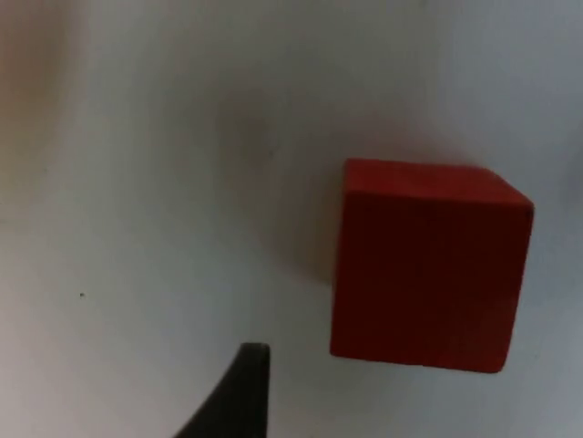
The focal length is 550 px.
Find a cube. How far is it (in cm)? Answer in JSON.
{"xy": [429, 265], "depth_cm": 15.3}
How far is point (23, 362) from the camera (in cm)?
23.1
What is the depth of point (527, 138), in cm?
19.1
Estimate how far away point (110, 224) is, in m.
0.21
